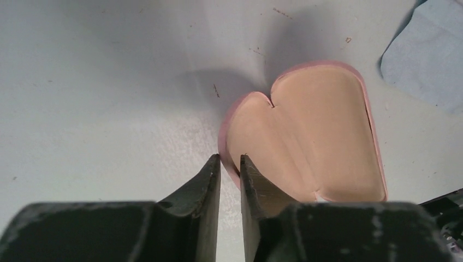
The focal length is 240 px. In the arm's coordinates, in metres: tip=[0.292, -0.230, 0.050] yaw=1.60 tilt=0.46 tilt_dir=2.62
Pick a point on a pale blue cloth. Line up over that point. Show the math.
Pale blue cloth: pixel (421, 62)
Spot straight below the gripper: (217, 131)
Error right in the image ≈ 0.180 m
Error up in the image ≈ 0.045 m
Image right, in the arm's axes = (cos(yaw), sin(yaw)) = (cos(1.60), sin(1.60)) = (-0.029, 1.000)
Image up, in the arm's axes = (-sin(yaw), cos(yaw)) = (-1.000, -0.029)
Move = error right * image right + error up * image up = 0.180 * (-0.029, 1.000) + 0.045 * (-1.000, -0.029) = (-0.050, 0.179) m
Goal = tip + move = (0.292, -0.230) + (-0.050, 0.179) = (0.242, -0.051) m
Distance to move = sqrt((-0.050)^2 + 0.179^2) = 0.186 m
Lined up to begin with (within 0.02 m)? 0.186 >= 0.02, so no
